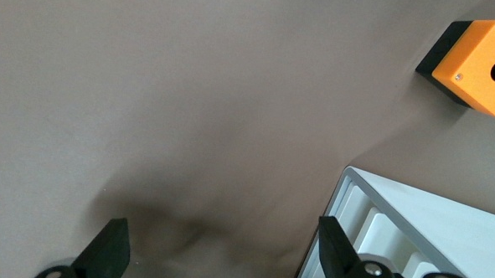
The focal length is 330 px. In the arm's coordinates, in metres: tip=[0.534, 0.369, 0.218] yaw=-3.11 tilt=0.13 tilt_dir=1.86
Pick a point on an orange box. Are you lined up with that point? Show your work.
Orange box: at (477, 66)
Spot straight below the gripper: (226, 111)
Gap right in the image: about 0.251 m
Gap up in the image: about 0.054 m
Image right, in the arm's axes = (cos(yaw), sin(yaw)) = (cos(-3.11), sin(-3.11)) = (-1.000, -0.032)
Image up, in the arm's axes = (-sin(yaw), cos(yaw)) = (0.032, -1.000)
Move = gap right * image right + gap up * image up = 0.251 * (-1.000, -0.032) + 0.054 * (0.032, -1.000) = (-0.249, -0.062) m
Goal = tip + move = (0.534, 0.369) + (-0.249, -0.062) = (0.285, 0.307) m
Distance to move = sqrt((-0.249)^2 + (-0.062)^2) = 0.257 m
Lined up (within 0.02 m)? 0.257 >= 0.02, so no
